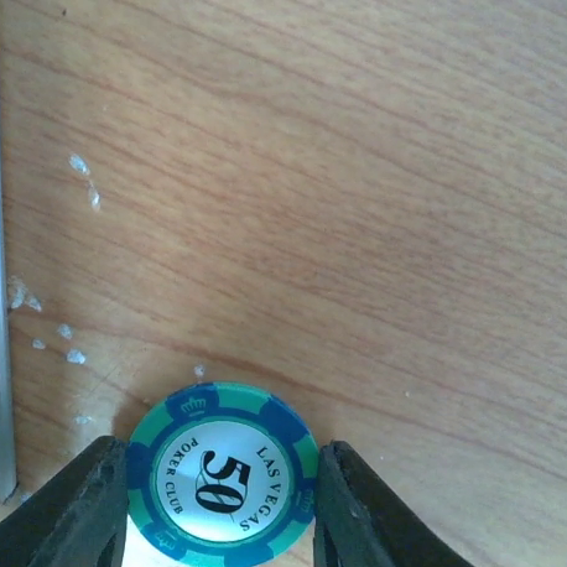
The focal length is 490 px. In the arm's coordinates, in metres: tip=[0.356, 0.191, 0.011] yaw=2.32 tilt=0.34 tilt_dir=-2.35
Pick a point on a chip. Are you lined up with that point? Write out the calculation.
Chip: pixel (223, 458)
Going straight down, the gripper lands at: (226, 460)
Offset right in the image ≈ -0.001 m
Offset up in the image ≈ 0.002 m
Image right, in the arm's axes = (cos(yaw), sin(yaw)) = (cos(2.32), sin(2.32)) = (-0.681, 0.732)
Image up, in the arm's axes = (-sin(yaw), cos(yaw)) = (-0.732, -0.681)
Move = offset right * image right + offset up * image up = -0.001 * (-0.681, 0.732) + 0.002 * (-0.732, -0.681) = (-0.001, -0.002) m
Target = tip + move = (0.356, 0.191) + (-0.001, -0.002) = (0.355, 0.189) m
Distance to move = sqrt((-0.001)^2 + (-0.002)^2) = 0.002 m
Lined up (within 0.02 m)? 0.002 < 0.02, so yes
